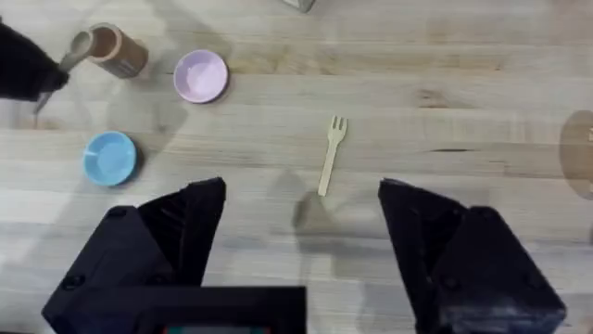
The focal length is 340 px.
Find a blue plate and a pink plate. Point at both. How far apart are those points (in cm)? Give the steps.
Blue plate: at (109, 151), depth ~ 48.9 cm
Pink plate: at (200, 77), depth ~ 49.3 cm
Gap across the image ~ 16.9 cm
Depth gap = 49.3 - 48.9 = 0.4 cm
Straight-line distance = sqrt(gap across the image**2 + depth gap**2) = sqrt(16.9**2 + 0.4**2) = 16.9 cm
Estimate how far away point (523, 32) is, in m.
0.466
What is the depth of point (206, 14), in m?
0.509
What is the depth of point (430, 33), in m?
0.477
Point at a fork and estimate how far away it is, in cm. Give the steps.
Location: (338, 125)
Edge pixels: (321, 195), (340, 117)
Apparent size = sqrt((340 - 321)**2 + (195 - 117)**2) = 80 px
Real size ~ 11.1 cm
Depth = focal length * real size / apparent size = 340 * 11.1 / 80 = 47.2 cm
